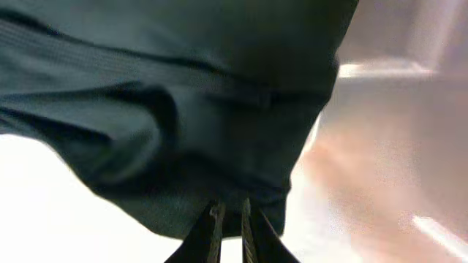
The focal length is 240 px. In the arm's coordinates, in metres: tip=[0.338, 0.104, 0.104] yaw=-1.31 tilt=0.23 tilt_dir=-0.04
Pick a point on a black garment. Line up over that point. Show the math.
Black garment: at (171, 90)
Where the gripper would land: (223, 142)
Offset right in the picture ~ -0.042 m
Offset up in the picture ~ 0.045 m
Picture right, in the arm's axes = (cos(yaw), sin(yaw)) = (cos(-1.31), sin(-1.31)) = (0.258, -0.966)
Picture up, in the arm's axes = (-sin(yaw), cos(yaw)) = (0.966, 0.258)
Move = offset right * picture right + offset up * picture up = -0.042 * (0.258, -0.966) + 0.045 * (0.966, 0.258) = (0.033, 0.052) m
New position = tip + move = (0.338, 0.104) + (0.033, 0.052) = (0.371, 0.156) m
Length of the move = sqrt(0.033**2 + 0.052**2) = 0.062 m
Already lined up (within 0.02 m)? 0.062 >= 0.02, so no
